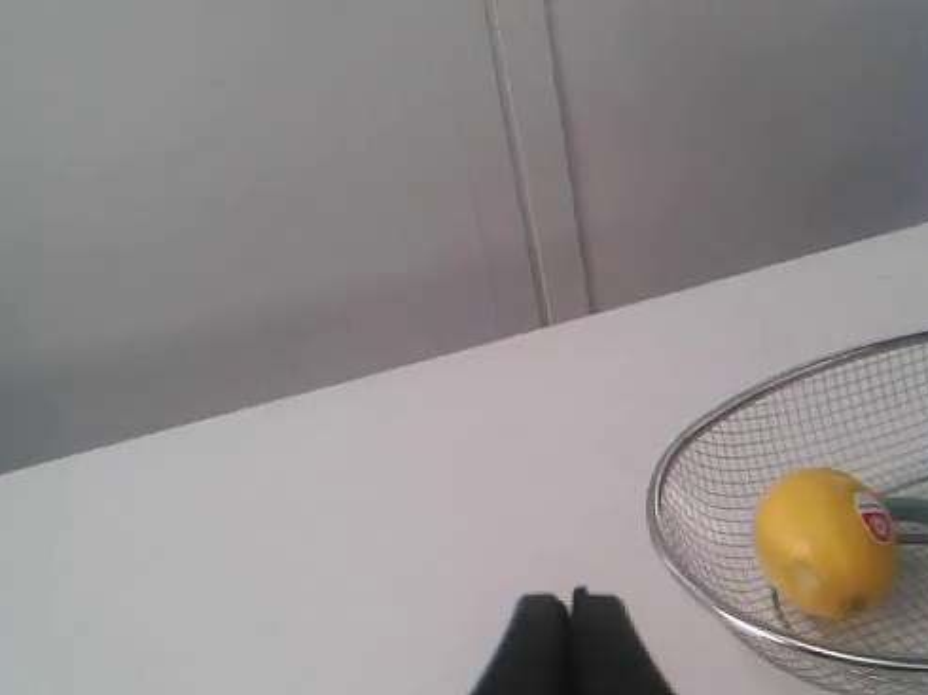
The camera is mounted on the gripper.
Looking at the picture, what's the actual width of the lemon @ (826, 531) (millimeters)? Around 57 millimeters
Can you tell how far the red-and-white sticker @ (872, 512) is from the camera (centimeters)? Around 38.5 centimeters
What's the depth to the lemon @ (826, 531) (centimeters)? Around 37.8 centimeters
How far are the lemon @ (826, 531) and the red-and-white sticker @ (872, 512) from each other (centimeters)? Around 2.2 centimeters
